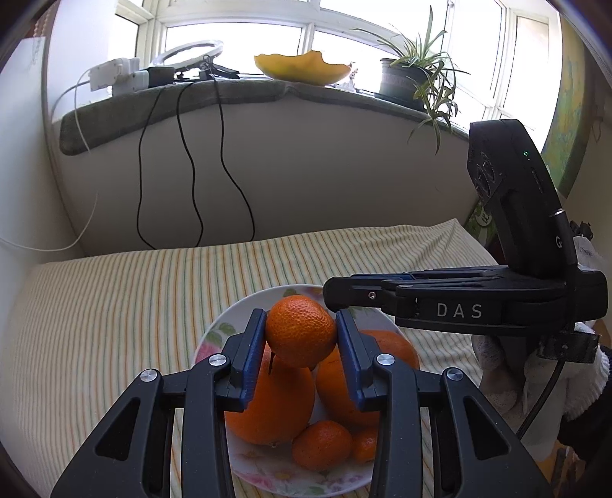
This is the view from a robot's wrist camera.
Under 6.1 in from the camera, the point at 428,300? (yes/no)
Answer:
Yes.
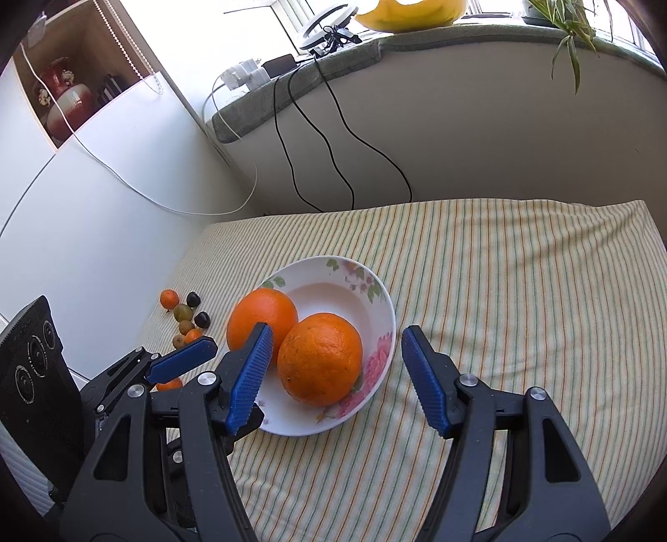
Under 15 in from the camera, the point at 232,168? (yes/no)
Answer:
No.
